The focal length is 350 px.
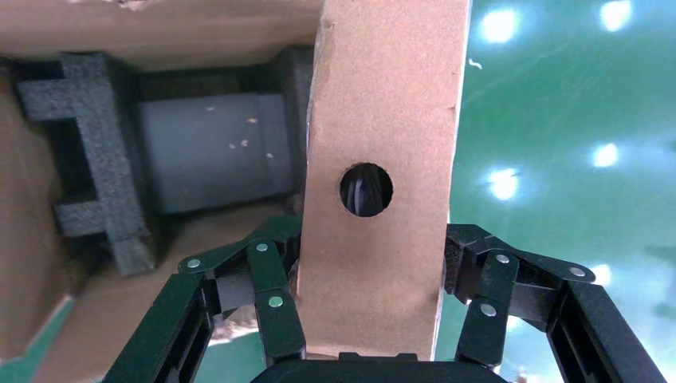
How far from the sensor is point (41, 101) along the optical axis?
367 millimetres

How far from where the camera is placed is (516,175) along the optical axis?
0.66 meters

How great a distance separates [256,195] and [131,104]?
0.676ft

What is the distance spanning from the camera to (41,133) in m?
0.39

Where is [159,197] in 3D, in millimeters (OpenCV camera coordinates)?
(-259, 3, 497)

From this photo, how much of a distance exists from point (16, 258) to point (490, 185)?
0.67 m

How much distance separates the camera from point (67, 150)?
0.42m

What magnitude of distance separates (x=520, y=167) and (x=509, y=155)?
0.113 feet

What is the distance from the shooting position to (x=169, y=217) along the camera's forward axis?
20.38 inches

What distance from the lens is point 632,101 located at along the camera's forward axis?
27.47 inches

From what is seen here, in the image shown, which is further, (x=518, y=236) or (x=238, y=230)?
(x=518, y=236)

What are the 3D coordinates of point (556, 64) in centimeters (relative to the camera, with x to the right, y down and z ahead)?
(39.7, -24.0, 63.2)

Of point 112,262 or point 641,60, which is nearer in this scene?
point 112,262

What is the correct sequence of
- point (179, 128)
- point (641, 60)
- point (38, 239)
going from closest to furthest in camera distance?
point (38, 239) → point (179, 128) → point (641, 60)

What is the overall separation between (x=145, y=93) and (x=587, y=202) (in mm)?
842

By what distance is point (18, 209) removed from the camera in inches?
13.25

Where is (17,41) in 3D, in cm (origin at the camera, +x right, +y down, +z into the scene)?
(-30.7, -14.7, 32.9)

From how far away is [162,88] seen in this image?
49.9cm

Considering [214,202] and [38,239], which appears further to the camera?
[214,202]

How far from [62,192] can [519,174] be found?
71.4 cm

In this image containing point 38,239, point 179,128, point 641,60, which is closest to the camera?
point 38,239

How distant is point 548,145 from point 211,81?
61.8cm

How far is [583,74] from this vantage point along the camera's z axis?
65.3cm
